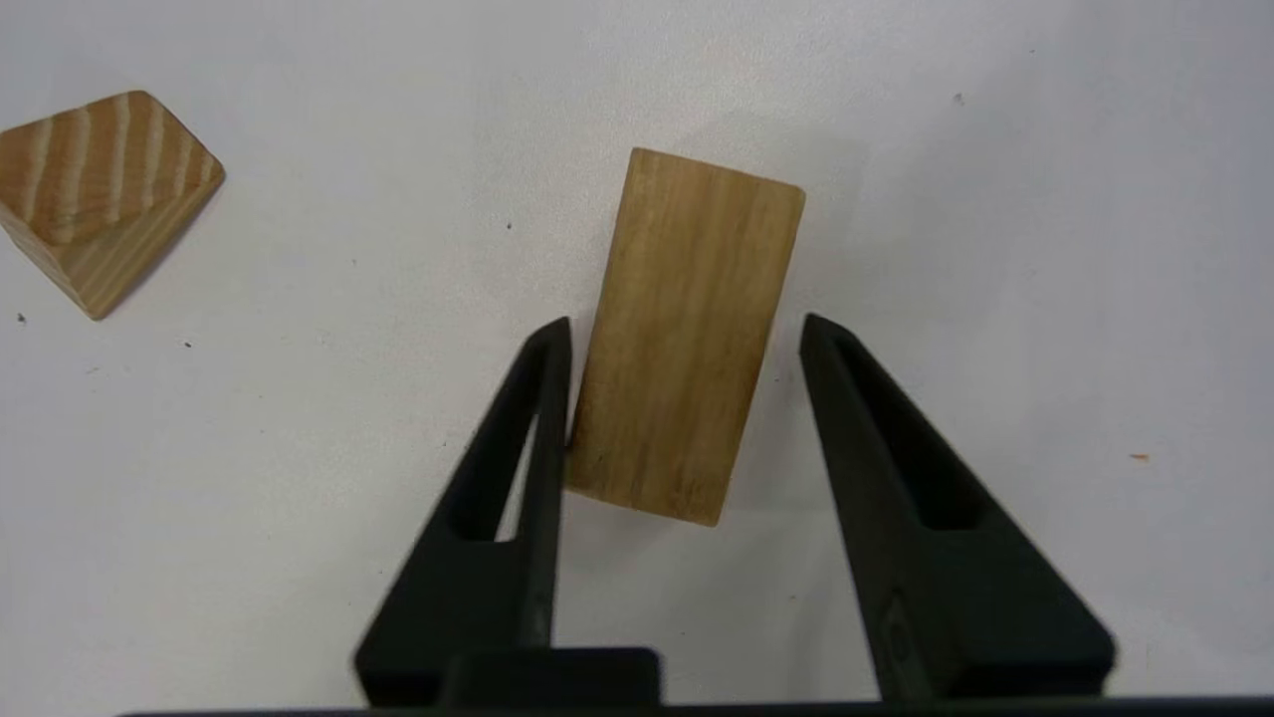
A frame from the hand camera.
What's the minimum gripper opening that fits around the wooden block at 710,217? about 2.8 centimeters
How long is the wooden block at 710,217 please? about 5.8 centimeters
